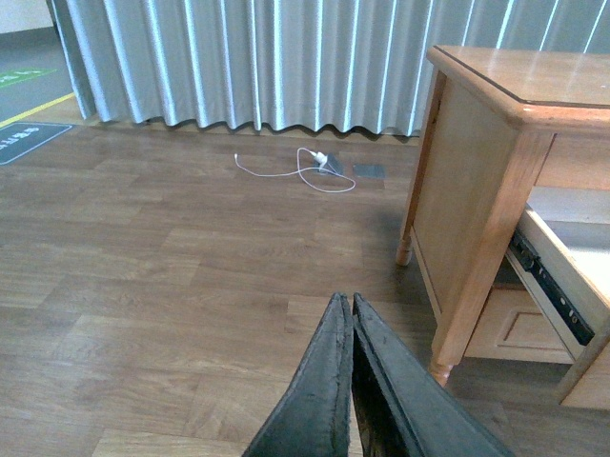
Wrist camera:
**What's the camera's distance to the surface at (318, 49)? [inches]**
60.5 in, roughly.

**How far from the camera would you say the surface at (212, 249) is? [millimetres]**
About 1021 mm from the camera.

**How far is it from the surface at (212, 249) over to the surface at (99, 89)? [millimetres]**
Straight line: 1138 mm.

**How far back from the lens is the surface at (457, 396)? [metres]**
Somewhere near 0.667 m.

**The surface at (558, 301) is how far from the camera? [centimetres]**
Roughly 38.7 cm from the viewpoint.

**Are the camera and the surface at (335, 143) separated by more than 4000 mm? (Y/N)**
N

